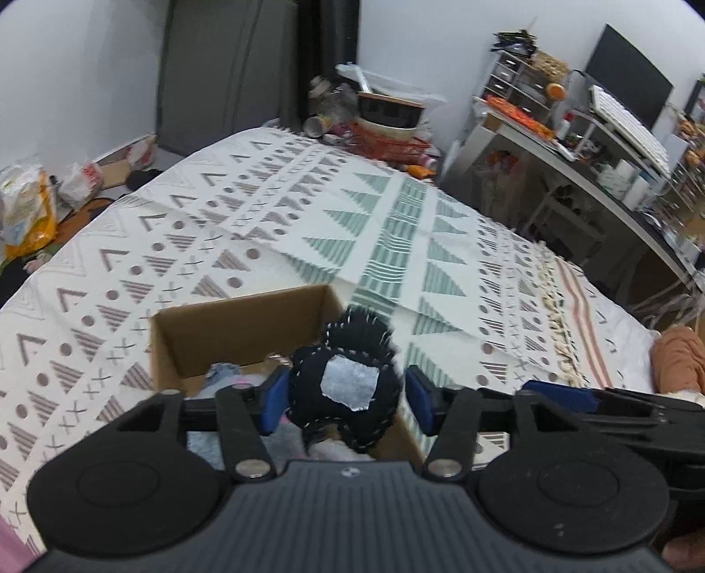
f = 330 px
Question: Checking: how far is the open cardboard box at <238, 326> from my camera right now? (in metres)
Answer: about 0.264 m

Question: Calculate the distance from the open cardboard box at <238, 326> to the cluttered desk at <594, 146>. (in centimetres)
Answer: about 106.4 cm

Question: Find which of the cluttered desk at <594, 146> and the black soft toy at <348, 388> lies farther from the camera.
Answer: the cluttered desk

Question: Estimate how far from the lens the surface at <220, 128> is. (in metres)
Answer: about 1.255 m

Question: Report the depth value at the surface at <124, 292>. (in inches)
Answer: about 12.6 in

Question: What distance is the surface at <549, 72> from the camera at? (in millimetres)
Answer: about 658 mm

